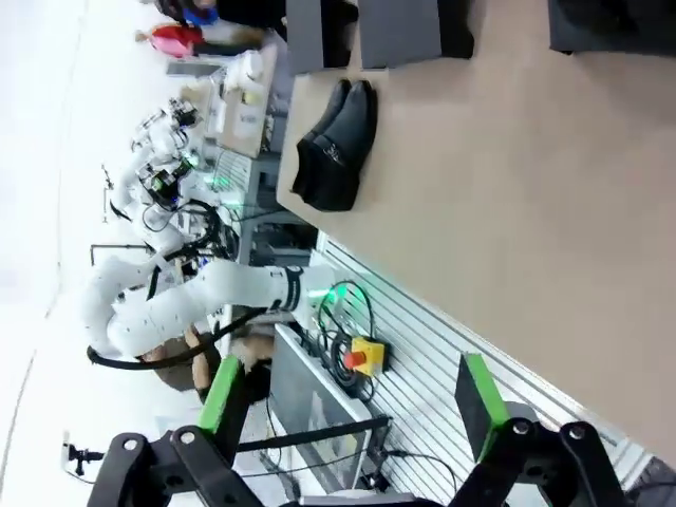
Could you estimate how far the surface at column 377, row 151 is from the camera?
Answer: approx. 27.6 inches
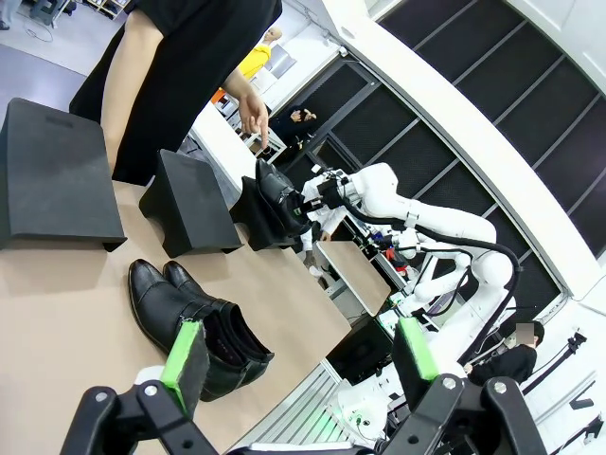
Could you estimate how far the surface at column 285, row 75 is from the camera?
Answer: approx. 188.0 inches
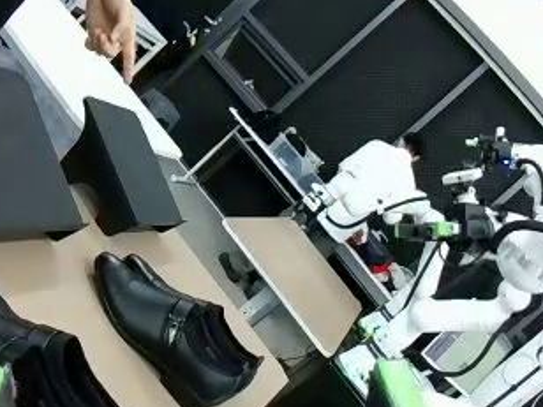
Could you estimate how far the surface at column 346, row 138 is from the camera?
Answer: approx. 185.6 inches
